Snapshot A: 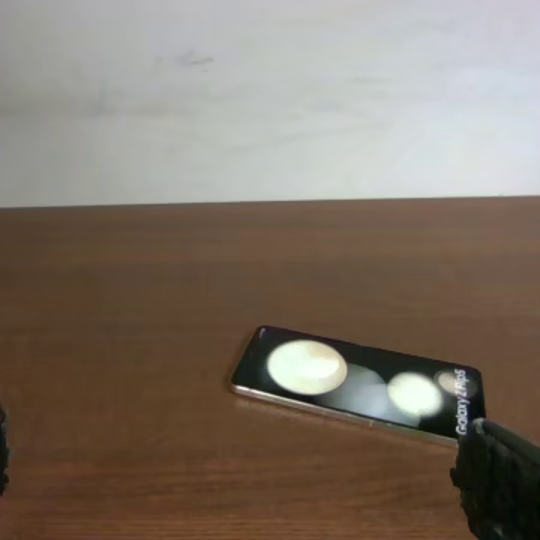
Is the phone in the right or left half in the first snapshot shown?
Right.
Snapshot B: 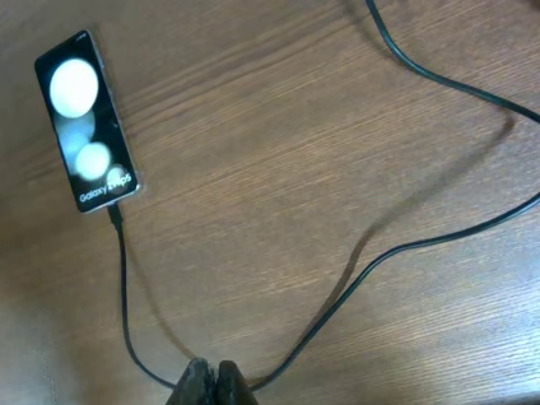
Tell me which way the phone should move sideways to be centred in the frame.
Right.
